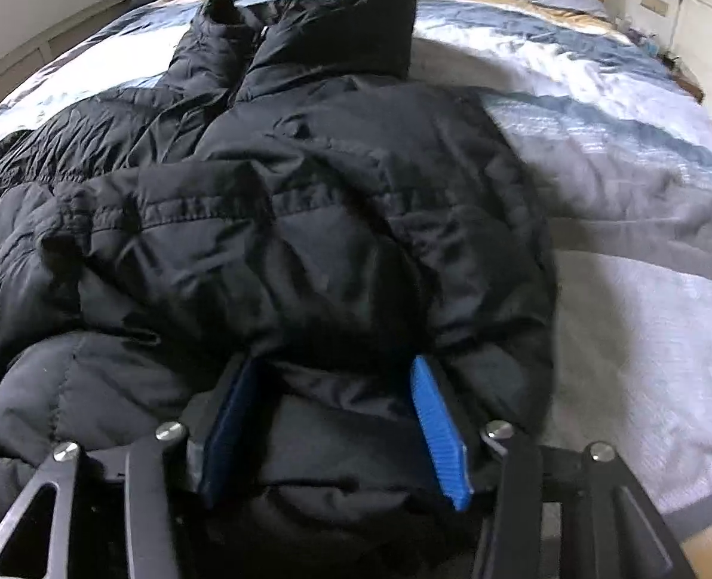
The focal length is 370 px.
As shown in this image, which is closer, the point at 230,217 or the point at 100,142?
the point at 230,217

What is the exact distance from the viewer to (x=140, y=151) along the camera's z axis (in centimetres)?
22.7

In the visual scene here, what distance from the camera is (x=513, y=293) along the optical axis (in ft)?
0.371

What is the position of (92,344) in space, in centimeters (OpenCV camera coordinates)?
(-8.4, 1.9, 9.5)

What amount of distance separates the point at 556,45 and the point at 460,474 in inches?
30.84

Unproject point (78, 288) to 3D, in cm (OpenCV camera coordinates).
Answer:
(-9.3, 0.1, 9.7)

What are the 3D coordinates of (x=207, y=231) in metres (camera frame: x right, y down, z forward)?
(-0.046, -0.018, 0.106)

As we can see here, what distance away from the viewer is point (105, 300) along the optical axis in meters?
0.098

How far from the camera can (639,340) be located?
0.574 ft

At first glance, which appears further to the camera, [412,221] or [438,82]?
[438,82]

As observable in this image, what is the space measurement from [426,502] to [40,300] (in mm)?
137

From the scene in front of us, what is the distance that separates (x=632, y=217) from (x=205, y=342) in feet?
1.012

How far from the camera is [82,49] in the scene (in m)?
0.622

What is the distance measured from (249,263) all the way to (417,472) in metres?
0.075

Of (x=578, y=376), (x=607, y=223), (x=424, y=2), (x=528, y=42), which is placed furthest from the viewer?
(x=424, y=2)

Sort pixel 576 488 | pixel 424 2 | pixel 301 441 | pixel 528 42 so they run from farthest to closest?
pixel 424 2, pixel 528 42, pixel 301 441, pixel 576 488

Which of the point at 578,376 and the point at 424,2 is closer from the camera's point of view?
the point at 578,376

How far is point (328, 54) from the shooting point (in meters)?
0.275

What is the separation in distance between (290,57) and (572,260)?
27.8 centimetres

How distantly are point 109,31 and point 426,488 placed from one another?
1.244 m

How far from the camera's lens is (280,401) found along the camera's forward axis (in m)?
0.103

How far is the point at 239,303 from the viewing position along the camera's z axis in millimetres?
102

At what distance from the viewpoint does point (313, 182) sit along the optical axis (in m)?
0.116
